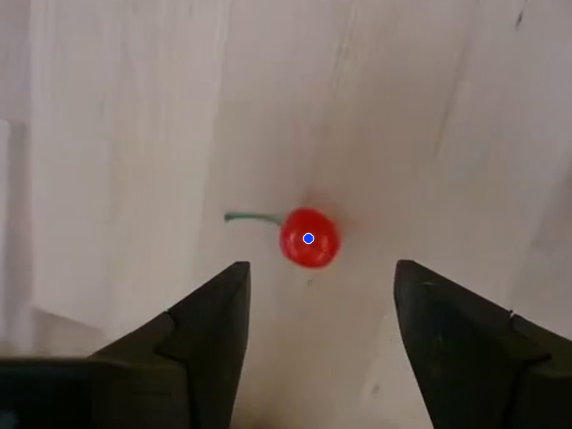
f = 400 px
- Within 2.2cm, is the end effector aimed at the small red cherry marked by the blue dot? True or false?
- true
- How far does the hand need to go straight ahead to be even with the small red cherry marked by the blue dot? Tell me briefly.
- The small red cherry marked by the blue dot is 5.0cm ahead.
